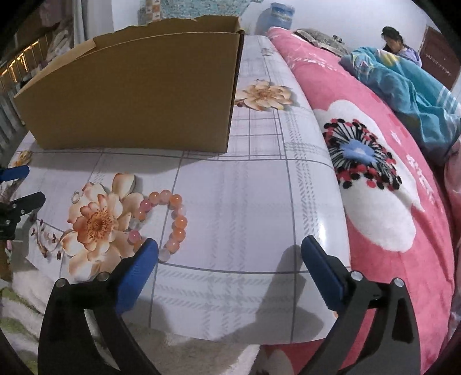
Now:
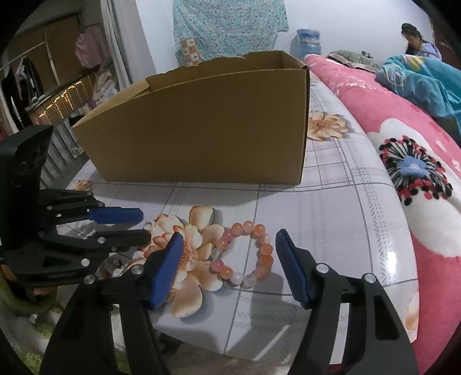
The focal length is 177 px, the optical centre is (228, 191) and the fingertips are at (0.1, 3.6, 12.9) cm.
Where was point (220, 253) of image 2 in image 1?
[137, 223]
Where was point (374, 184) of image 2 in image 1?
[308, 162]
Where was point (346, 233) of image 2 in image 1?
[269, 210]
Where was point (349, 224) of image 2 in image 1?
[274, 200]
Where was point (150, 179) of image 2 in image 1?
[82, 146]
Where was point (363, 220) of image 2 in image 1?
[290, 198]
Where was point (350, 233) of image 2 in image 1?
[274, 210]
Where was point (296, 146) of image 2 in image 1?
[222, 113]
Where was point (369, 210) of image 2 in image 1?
[298, 188]
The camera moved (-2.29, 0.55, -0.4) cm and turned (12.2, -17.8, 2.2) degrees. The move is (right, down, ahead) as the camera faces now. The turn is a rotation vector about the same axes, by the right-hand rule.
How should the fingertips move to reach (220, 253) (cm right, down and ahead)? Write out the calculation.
Match in image 1: (137, 223)
Lens distortion: too large to triangulate
Estimated depth ≈ 14.0 cm
Right of the camera ≈ -0.7 cm
Down from the camera ≈ 5.1 cm
From the fingertips = (right, down, depth) − fingertips = (-0.7, 5.1, 14.0) − (0.1, 3.6, 12.9) = (-0.8, 1.5, 1.1) cm
Between the fingers? maybe
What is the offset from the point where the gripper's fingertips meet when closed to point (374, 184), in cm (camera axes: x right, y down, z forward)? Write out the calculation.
Match in image 1: (308, 162)
Lens distortion: too large to triangulate
Estimated depth ≈ 13.2 cm
Right of the camera ≈ 14.6 cm
Down from the camera ≈ -0.6 cm
From the fingertips = (right, down, depth) − fingertips = (14.6, -0.6, 13.2) − (0.1, 3.6, 12.9) = (14.5, -4.2, 0.3) cm
Between the fingers? no
